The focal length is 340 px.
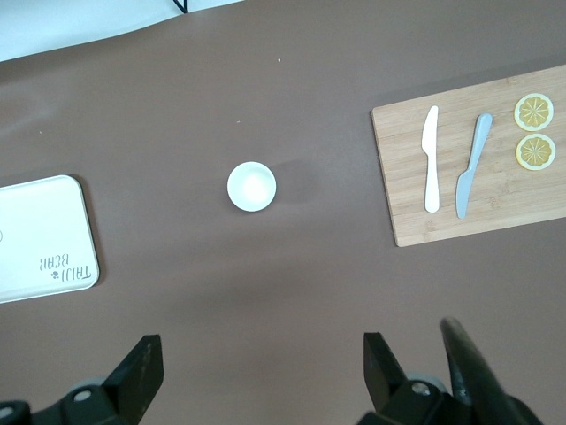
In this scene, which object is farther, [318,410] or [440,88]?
[318,410]

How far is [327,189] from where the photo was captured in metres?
0.599

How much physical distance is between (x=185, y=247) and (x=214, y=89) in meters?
0.290

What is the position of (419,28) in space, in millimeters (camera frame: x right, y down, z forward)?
(224, -307, 563)

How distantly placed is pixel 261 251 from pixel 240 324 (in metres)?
0.142

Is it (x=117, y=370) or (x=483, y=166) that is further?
(x=483, y=166)

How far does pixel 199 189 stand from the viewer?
0.622 meters

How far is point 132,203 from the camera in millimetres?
637

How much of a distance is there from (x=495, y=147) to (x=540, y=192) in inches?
4.10

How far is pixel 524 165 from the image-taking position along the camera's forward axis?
21.66 inches

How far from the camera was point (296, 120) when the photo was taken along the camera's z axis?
0.596m

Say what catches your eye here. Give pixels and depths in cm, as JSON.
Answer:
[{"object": "tray", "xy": [44, 239], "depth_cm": 65.8}]

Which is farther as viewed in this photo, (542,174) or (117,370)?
(542,174)

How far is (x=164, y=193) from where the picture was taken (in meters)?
0.630

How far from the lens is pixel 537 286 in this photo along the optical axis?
1.883 feet

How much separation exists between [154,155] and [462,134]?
53.4cm

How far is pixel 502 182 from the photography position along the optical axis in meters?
0.556

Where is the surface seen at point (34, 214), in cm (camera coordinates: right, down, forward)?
(-48.6, 0.2, 65.6)
